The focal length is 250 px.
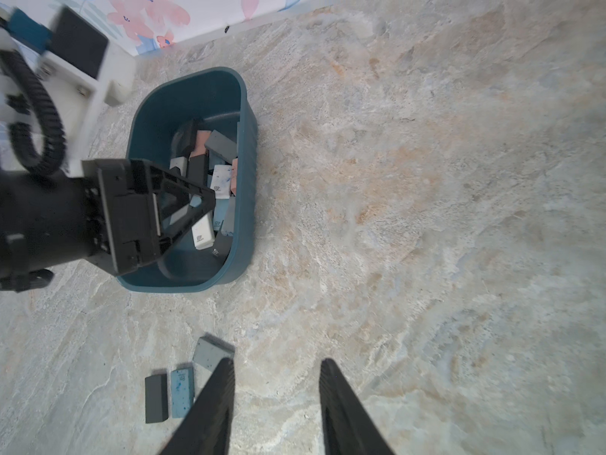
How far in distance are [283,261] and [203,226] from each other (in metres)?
0.10

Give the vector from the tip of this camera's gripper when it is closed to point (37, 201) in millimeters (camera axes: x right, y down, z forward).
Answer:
(-134, -63, 29)

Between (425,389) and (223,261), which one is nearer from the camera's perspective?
(425,389)

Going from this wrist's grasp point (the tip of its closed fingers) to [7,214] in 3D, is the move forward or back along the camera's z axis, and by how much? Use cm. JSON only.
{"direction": "forward", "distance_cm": 1.9}

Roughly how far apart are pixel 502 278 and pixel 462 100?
0.17 meters

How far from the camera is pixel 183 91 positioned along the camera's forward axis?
1.050 feet

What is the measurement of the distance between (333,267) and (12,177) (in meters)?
0.25

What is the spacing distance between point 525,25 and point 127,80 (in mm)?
383

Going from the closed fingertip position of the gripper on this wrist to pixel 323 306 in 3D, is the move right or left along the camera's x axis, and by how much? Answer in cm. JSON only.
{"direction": "right", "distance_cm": 2.8}

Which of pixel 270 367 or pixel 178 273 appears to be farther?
pixel 178 273

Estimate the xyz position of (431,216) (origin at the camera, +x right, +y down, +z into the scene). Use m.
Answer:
(0.124, -0.010, 0.264)

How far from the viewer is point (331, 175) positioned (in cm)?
29.9

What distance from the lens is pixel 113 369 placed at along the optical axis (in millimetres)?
307

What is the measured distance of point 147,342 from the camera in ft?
1.00

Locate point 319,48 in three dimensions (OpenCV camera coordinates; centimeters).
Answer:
(2.1, -22.3, 34.7)

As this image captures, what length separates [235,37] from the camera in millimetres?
391

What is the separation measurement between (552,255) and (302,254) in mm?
215

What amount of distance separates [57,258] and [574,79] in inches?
17.33

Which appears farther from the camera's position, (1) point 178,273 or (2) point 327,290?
(1) point 178,273

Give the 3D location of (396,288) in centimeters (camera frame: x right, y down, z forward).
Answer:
(8.8, 5.5, 25.5)

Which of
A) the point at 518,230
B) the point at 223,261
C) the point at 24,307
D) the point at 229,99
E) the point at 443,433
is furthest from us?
the point at 24,307

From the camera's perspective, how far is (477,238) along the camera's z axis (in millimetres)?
250

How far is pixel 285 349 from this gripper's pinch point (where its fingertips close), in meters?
0.18

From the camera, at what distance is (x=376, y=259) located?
0.872 feet

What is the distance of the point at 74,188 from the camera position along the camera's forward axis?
140 millimetres

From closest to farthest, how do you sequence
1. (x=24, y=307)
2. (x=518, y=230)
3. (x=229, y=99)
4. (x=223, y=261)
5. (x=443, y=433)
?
1. (x=443, y=433)
2. (x=518, y=230)
3. (x=223, y=261)
4. (x=229, y=99)
5. (x=24, y=307)

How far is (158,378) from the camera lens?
28.1 centimetres
